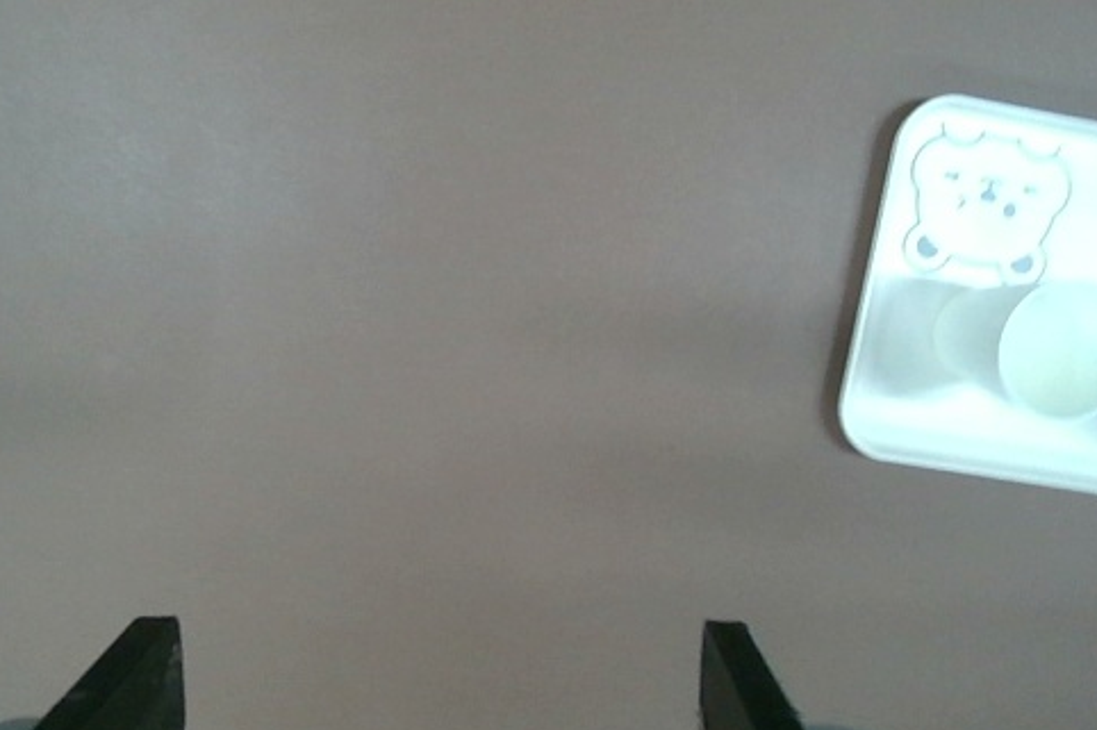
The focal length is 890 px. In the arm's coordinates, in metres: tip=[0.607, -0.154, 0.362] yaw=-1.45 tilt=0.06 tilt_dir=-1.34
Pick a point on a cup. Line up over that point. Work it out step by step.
Cup: pixel (1052, 346)
Going straight down, the gripper lands at: (442, 390)
Offset right in the image ≈ 0.322 m
Offset up in the image ≈ 0.025 m
Image right, in the arm's axes = (cos(yaw), sin(yaw)) = (cos(-1.45), sin(-1.45)) = (0.121, -0.993)
Image up, in the arm's axes = (-sin(yaw), cos(yaw)) = (0.993, 0.121)
Move = offset right · image right + offset up · image up = 0.322 · (0.121, -0.993) + 0.025 · (0.993, 0.121) = (0.064, -0.317) m
New position = tip + move = (0.607, -0.154) + (0.064, -0.317) = (0.671, -0.471) m
Distance to move = √(0.064² + (-0.317)²) = 0.323 m
Lined up before the move (within 0.02 m)? 0.323 ≥ 0.02, so no
